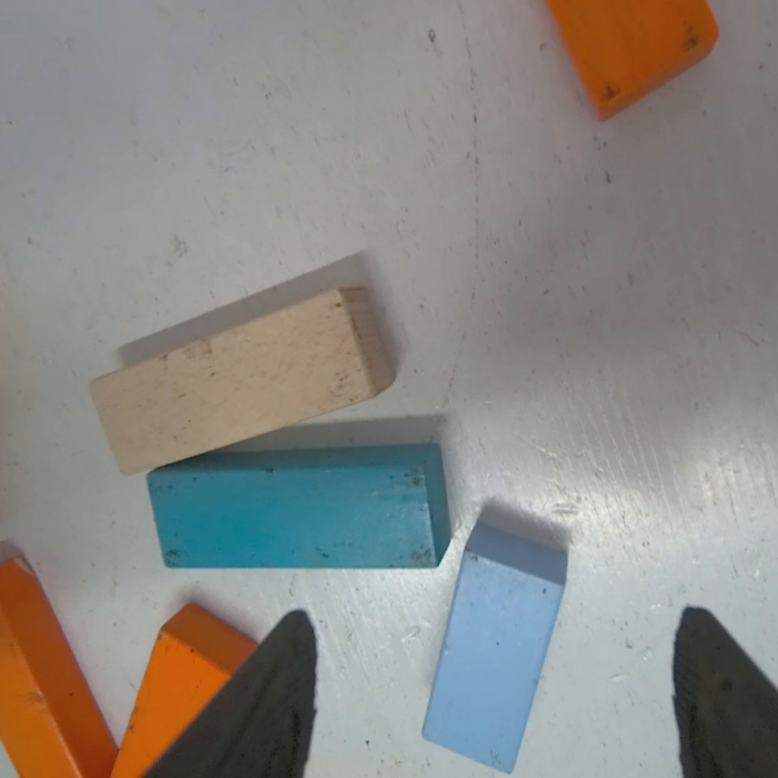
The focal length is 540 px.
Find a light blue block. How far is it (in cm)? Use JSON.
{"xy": [495, 645], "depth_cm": 14.3}
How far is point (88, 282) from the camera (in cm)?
16.6
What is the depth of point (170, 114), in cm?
15.1
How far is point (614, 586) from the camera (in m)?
0.15
